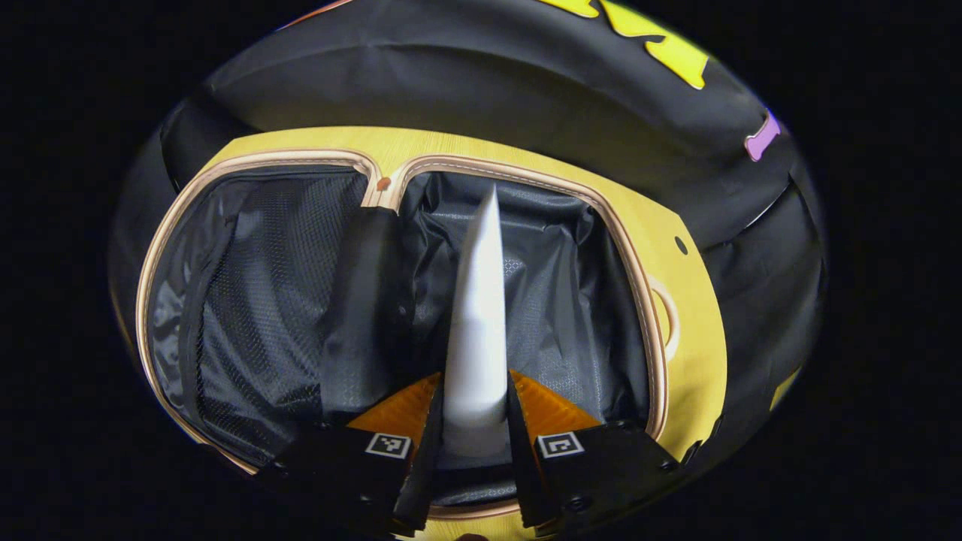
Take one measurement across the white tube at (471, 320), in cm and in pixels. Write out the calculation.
Actual size ≈ 3.0 cm
Endpoints: (451, 320), (504, 321)
Apparent size = √((504 - 451)² + (321 - 320)²) = 53 px
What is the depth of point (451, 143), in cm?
30.5
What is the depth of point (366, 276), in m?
0.117
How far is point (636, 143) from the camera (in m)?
0.293
